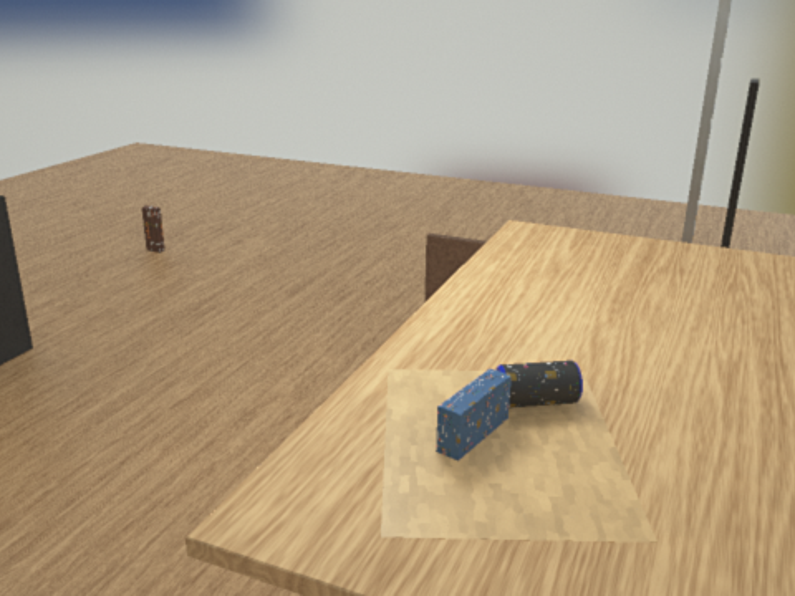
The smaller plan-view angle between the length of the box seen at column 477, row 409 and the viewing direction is 36 degrees.
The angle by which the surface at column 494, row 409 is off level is 90 degrees.
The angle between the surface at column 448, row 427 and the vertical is 0 degrees.
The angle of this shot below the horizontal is 23 degrees.
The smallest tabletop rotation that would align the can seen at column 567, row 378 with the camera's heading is 81 degrees.
